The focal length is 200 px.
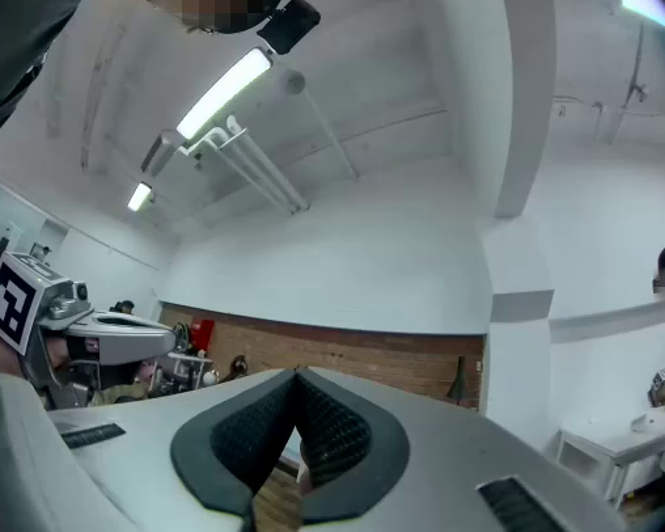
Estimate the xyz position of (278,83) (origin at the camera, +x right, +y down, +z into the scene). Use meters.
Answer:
(-0.390, -1.547, 1.263)

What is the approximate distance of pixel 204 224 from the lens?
3.162 m

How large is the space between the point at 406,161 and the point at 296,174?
121.1cm

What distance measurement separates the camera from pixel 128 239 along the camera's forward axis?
2.841 m

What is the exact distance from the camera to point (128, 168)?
5.508 ft

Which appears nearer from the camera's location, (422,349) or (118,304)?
(422,349)

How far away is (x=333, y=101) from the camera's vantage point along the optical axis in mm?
1448

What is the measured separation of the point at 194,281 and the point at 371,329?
9.486ft

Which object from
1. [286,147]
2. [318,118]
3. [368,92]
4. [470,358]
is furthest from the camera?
[286,147]

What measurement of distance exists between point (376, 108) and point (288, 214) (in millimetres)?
1467

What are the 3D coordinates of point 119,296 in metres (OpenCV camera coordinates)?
(-4.262, 0.658, 2.600)

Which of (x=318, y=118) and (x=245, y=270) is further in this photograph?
(x=245, y=270)

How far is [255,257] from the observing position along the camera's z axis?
2.275 metres

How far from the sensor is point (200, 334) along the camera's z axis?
2208mm

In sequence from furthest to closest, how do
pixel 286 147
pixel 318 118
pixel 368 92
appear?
pixel 286 147, pixel 318 118, pixel 368 92

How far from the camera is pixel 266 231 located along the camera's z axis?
7.805 feet

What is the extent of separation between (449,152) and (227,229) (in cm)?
311.1

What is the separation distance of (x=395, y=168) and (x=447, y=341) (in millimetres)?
1616

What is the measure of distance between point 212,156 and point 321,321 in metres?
2.195

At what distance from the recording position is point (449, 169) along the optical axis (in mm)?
1618

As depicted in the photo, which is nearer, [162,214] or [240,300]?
[240,300]

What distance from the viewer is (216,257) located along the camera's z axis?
8.828ft

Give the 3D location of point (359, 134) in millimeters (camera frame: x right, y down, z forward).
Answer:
(298, -1272, 1736)
